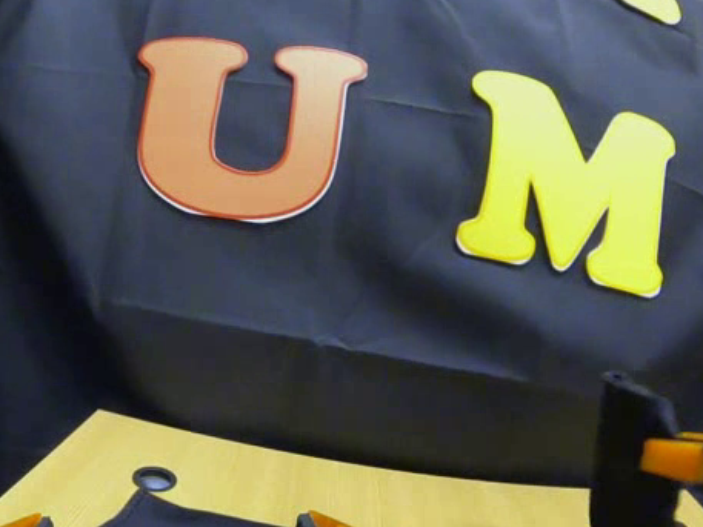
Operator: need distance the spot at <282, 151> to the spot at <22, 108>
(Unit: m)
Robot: around 0.380 meters
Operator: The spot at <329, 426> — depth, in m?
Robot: around 0.649 meters
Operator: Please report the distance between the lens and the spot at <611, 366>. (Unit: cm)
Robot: around 66.7 centimeters
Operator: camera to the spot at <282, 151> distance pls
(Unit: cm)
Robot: around 62.0 centimeters
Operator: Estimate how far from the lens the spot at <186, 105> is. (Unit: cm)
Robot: around 61.1 centimeters
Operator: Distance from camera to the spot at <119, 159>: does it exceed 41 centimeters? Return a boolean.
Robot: true
